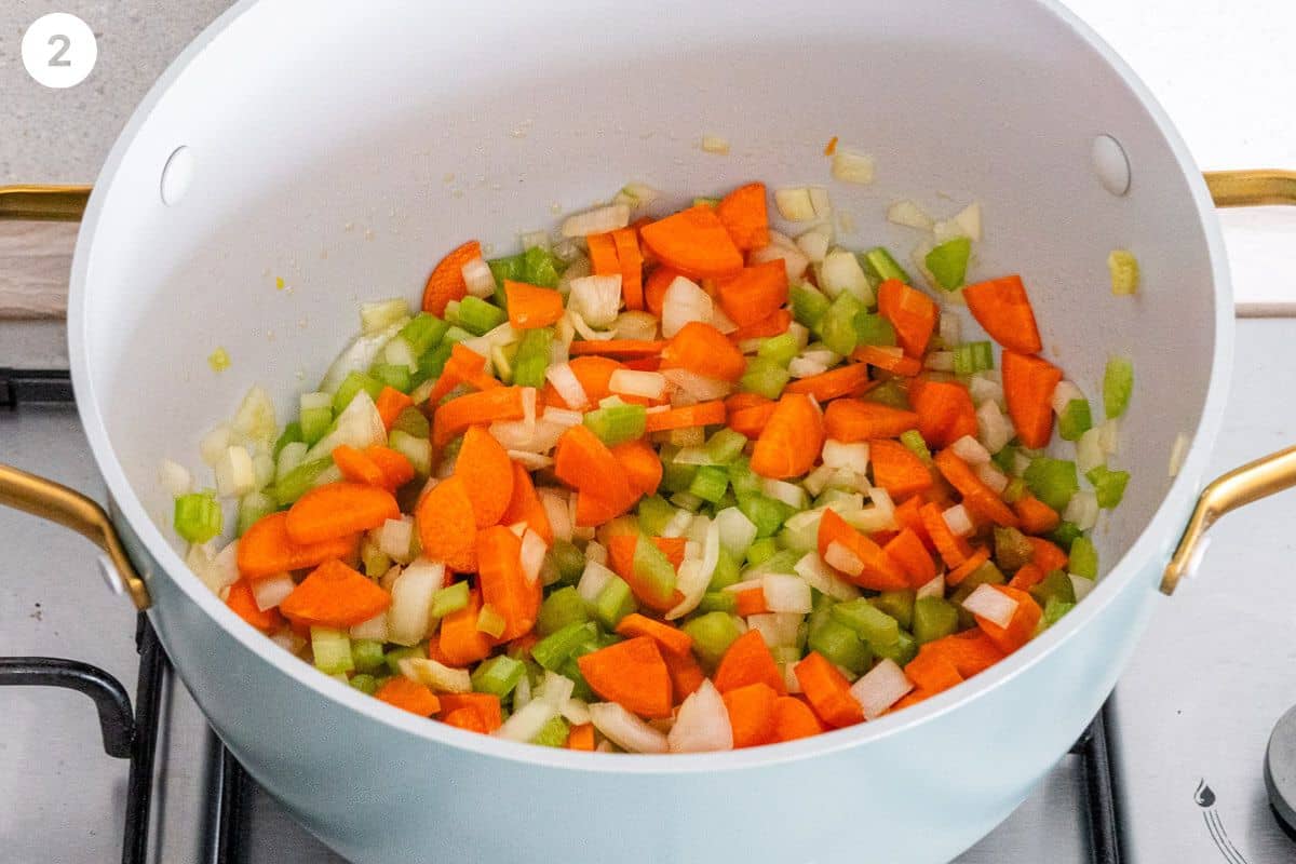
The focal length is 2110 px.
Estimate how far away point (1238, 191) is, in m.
0.471
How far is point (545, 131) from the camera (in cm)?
53.4
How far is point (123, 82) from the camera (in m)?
0.525
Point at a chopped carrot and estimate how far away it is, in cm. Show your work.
Position in the image: (284, 550)
Opposite edges: (239, 550), (358, 545)
Size in the image = √((358 - 239)² + (550 - 545)²) = 119 px
Real size ≈ 2.8 cm
Distance = focal length · real size / size in the image = 2110 · 2.8 / 119 = 49.6 cm
